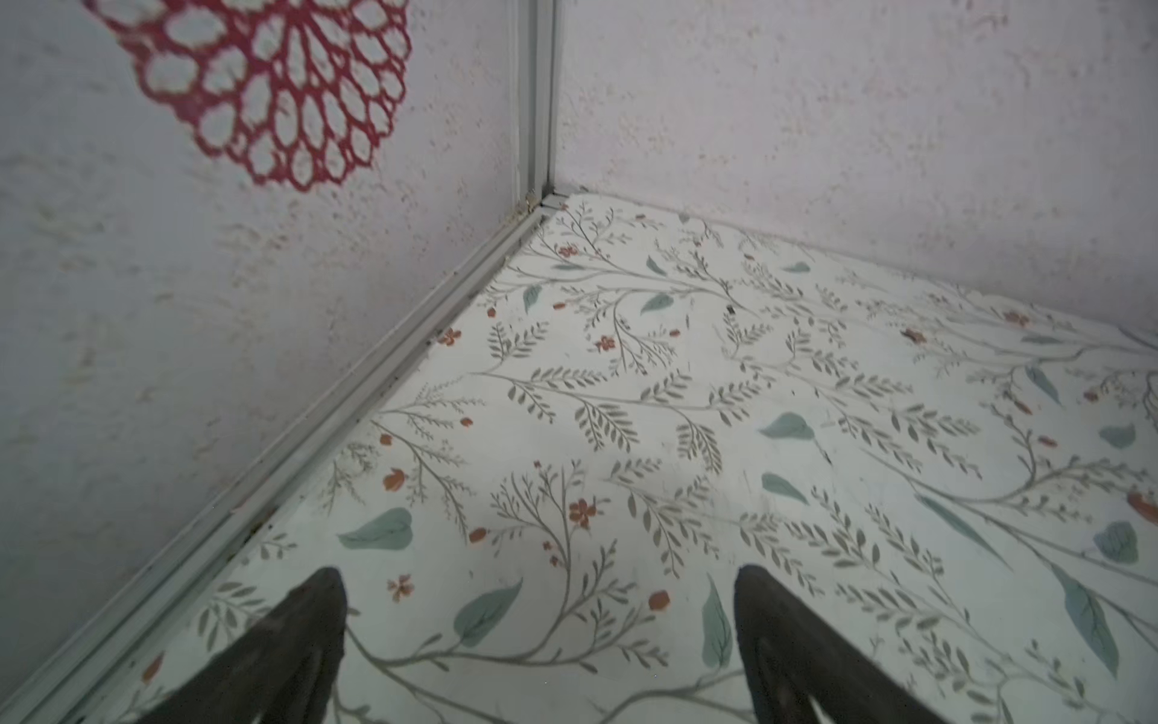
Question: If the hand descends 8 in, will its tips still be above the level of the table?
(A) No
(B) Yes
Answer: (A)

